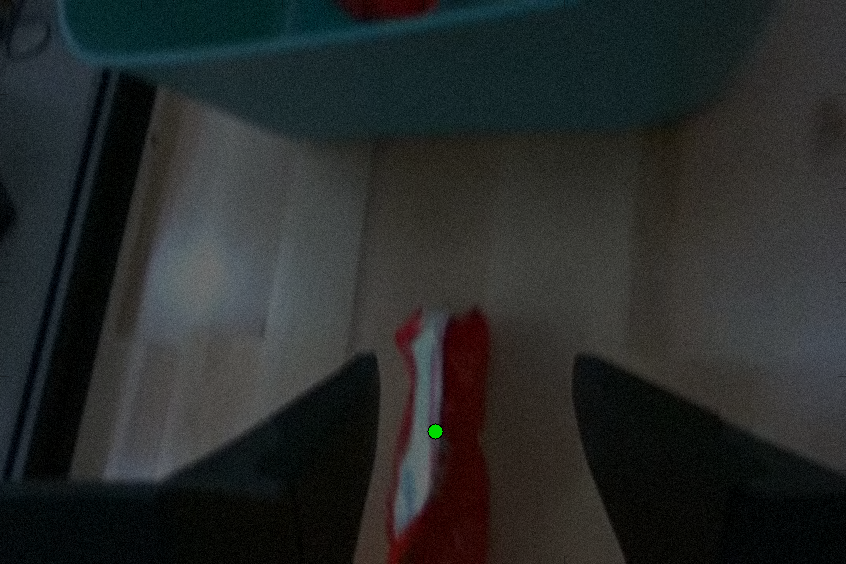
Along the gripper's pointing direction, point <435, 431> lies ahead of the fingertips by 0.8 inches.
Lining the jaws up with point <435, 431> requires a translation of 0.4 inches to the left and 1.1 inches down.
